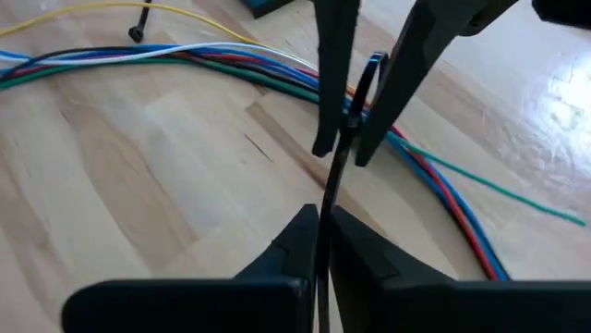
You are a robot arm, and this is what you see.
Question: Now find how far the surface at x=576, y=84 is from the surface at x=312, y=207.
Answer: 8.3 inches

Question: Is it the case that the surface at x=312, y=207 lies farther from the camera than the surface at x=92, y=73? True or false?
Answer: False

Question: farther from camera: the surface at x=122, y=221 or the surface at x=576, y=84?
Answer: The surface at x=576, y=84

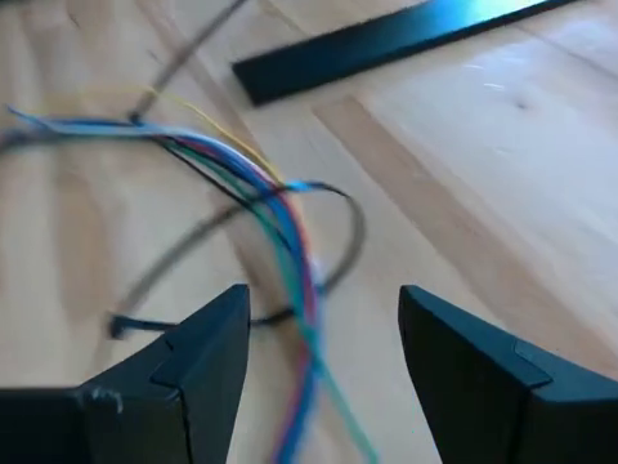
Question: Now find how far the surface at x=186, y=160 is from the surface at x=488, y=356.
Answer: 9.0 inches

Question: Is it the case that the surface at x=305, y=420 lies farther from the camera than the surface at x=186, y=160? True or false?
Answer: False

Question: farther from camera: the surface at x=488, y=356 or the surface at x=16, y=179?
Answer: The surface at x=16, y=179

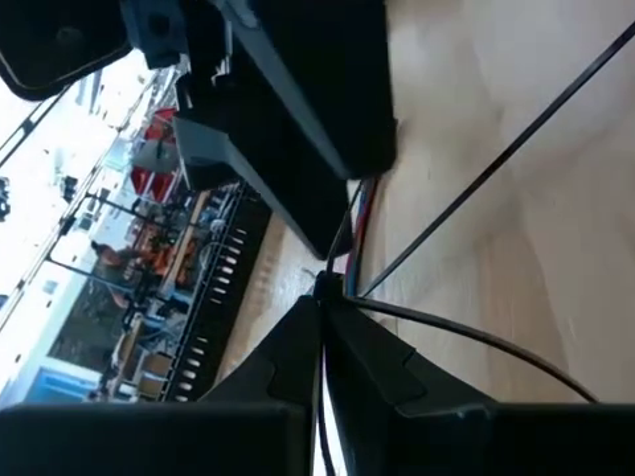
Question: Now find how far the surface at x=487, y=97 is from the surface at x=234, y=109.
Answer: 6.0 inches

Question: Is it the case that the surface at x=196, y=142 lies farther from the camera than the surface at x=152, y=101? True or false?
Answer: False

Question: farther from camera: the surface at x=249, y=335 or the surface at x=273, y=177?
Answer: The surface at x=249, y=335

